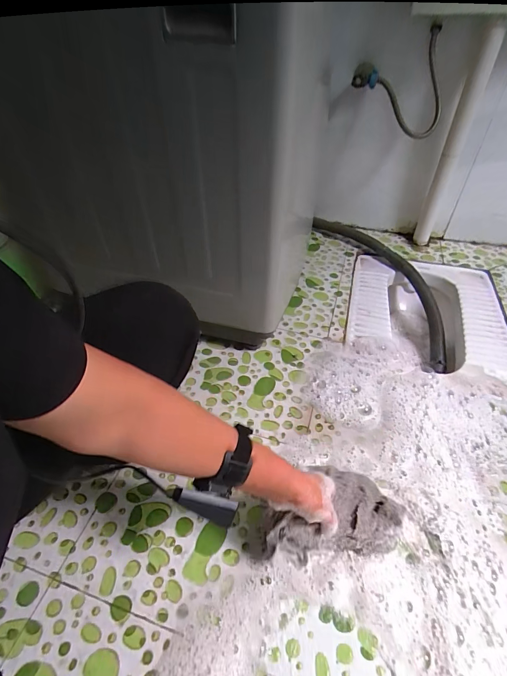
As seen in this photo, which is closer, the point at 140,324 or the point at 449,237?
the point at 140,324

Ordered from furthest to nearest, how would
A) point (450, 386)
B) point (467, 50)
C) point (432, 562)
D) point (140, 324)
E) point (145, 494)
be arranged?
point (467, 50)
point (450, 386)
point (145, 494)
point (432, 562)
point (140, 324)

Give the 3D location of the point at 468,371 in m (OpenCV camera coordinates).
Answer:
(0.476, 0.075, 0.743)

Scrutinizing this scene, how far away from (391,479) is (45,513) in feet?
1.862

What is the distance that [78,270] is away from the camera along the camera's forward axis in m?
0.719

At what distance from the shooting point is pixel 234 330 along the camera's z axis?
2.393 feet

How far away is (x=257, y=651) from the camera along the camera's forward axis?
41.9 cm

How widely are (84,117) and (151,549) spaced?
65.5cm

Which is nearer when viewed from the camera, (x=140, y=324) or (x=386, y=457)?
(x=140, y=324)

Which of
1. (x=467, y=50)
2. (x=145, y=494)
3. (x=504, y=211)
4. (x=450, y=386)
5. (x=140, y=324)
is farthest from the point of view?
(x=504, y=211)

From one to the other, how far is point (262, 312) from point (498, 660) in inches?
23.10

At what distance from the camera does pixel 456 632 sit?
423 millimetres

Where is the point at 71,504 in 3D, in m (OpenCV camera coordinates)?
(-0.294, 0.269, 0.543)

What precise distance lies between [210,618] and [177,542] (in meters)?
0.105

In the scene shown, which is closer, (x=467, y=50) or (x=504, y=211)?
(x=467, y=50)

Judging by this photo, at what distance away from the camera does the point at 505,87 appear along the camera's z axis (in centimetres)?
88.4

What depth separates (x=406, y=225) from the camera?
48.13 inches

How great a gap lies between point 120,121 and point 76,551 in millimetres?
633

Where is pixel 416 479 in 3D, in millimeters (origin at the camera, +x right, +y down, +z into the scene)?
(274, 239, 566)

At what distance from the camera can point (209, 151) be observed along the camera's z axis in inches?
19.66

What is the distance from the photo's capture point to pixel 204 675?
0.399 meters

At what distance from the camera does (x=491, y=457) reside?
1.953ft

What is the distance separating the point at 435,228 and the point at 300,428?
91.6 cm
